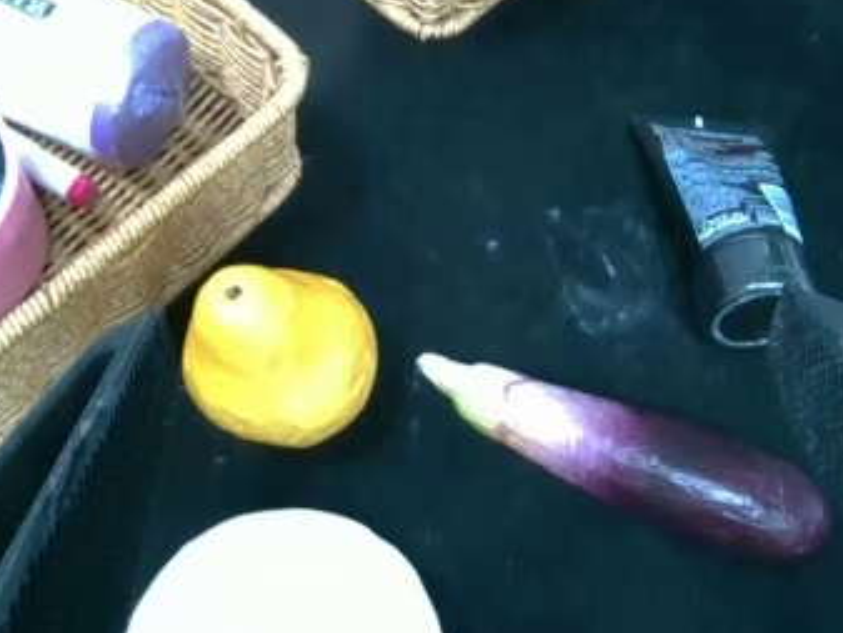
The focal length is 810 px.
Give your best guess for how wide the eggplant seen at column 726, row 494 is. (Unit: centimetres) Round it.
About 4cm.
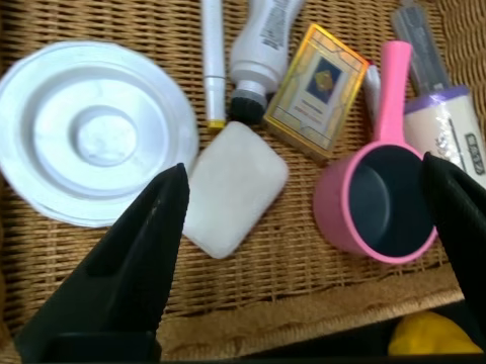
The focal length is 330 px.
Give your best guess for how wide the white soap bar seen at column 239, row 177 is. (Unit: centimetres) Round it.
About 6cm.
